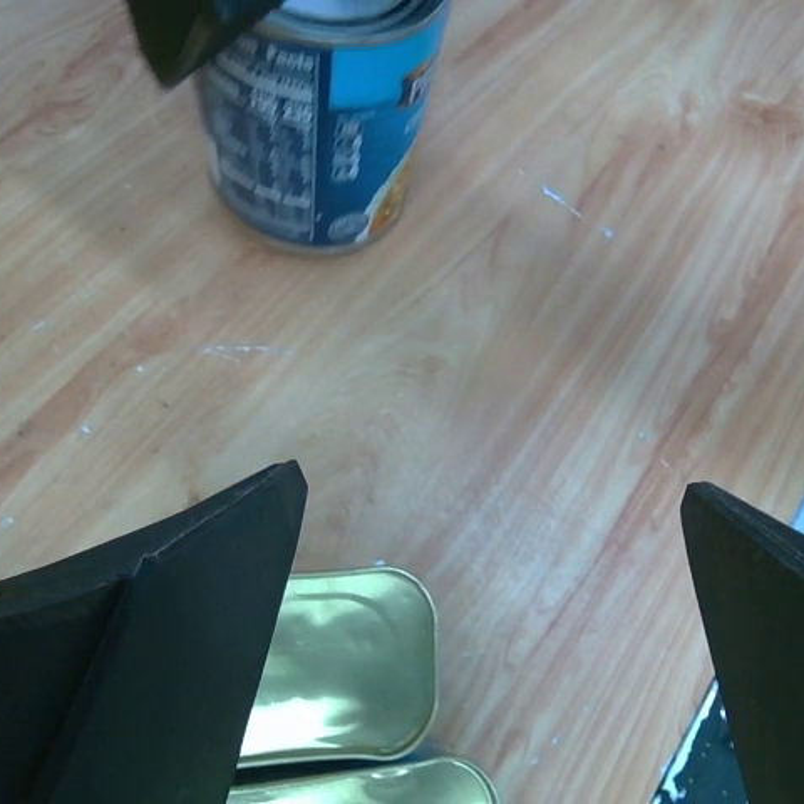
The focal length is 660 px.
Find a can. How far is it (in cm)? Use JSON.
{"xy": [314, 101], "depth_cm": 19.4}
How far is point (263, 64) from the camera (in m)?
0.18
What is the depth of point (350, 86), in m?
0.19
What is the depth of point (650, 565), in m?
0.27
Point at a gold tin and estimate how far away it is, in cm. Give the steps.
Location: (347, 679)
Edge pixels: (337, 573), (337, 757)
Size in the image = 757 - 573 = 184 px
Real size: about 5.2 cm
Distance = focal length * real size / size in the image = 660 * 5.2 / 184 = 18.7 cm
